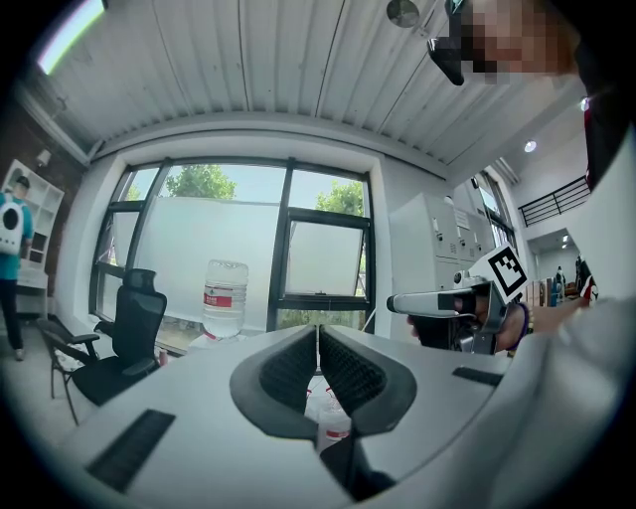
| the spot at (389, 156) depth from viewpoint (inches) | 65 |
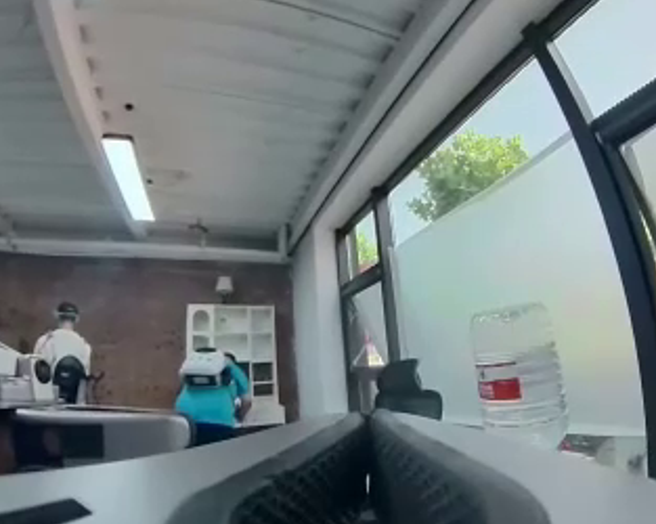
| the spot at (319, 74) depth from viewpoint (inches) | 79 |
